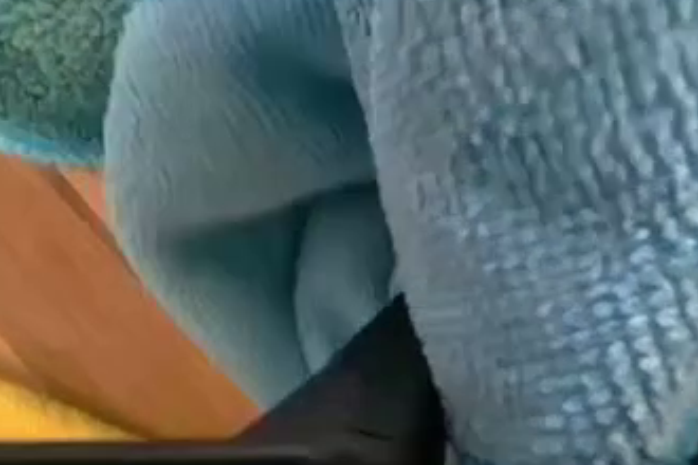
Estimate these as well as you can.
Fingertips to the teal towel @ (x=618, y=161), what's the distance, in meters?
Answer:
0.054
